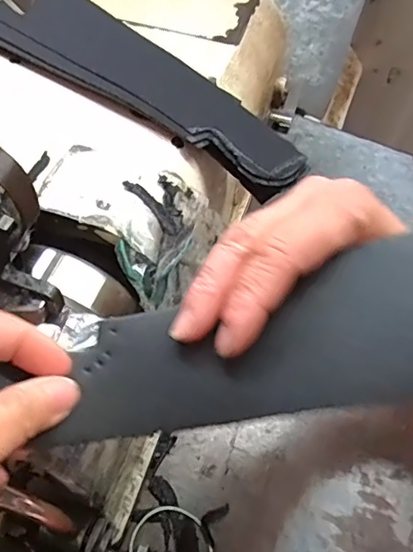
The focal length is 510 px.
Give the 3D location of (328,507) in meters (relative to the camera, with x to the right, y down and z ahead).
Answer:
(0.082, 0.157, 0.353)

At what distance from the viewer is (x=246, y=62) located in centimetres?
42.5

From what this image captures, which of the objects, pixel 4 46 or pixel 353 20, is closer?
pixel 4 46

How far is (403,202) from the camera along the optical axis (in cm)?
52.6

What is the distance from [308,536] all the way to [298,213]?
235 mm

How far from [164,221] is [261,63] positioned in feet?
0.72

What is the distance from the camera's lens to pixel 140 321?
220 mm

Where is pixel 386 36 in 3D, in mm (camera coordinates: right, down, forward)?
(221, -295, 642)

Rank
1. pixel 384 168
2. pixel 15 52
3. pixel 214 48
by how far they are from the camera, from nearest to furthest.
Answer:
pixel 15 52 → pixel 214 48 → pixel 384 168

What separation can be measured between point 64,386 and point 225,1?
1.316ft

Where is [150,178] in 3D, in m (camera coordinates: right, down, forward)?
(-0.035, -0.062, 0.323)

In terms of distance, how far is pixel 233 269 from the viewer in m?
0.21

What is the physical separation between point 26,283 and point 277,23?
365 millimetres

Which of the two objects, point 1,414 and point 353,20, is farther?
point 353,20

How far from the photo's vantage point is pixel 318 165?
1.793 feet

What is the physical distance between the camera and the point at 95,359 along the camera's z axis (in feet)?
0.70

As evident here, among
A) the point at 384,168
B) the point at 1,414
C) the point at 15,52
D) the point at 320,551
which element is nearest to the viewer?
the point at 1,414

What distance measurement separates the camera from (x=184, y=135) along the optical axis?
0.34 metres

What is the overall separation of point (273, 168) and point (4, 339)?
0.692 feet

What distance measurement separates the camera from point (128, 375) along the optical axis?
0.21 m

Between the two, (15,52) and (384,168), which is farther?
(384,168)

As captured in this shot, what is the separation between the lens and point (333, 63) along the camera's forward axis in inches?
22.30
